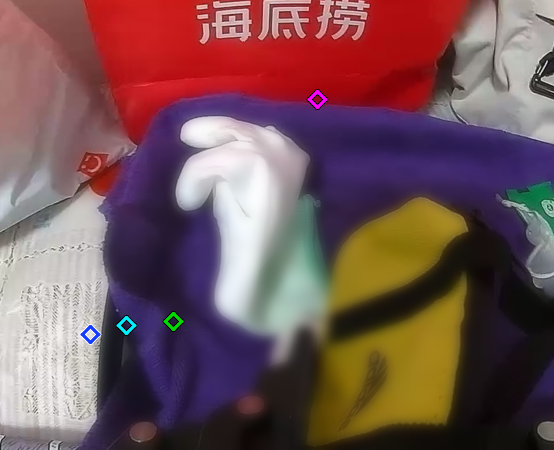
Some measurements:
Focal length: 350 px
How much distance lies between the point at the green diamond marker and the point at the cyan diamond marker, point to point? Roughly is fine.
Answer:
0.02 metres
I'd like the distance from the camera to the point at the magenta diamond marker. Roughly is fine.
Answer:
0.22 metres
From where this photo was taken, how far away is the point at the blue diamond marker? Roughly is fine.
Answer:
0.17 metres
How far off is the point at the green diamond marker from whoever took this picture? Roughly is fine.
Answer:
0.16 metres
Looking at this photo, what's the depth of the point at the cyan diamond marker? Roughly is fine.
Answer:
0.15 metres
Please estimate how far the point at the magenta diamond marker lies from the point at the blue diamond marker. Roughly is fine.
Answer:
0.20 metres
